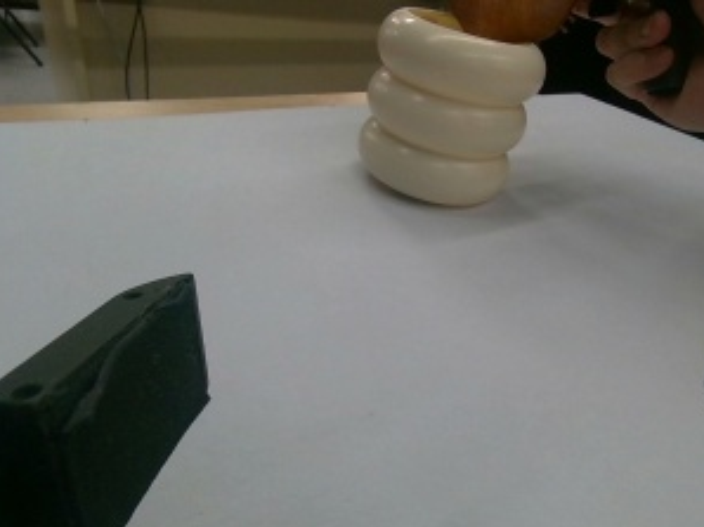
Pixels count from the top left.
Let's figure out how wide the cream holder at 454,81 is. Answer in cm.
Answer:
It measures about 10.0 centimeters.
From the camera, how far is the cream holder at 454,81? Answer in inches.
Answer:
I'd say 11.1 inches.
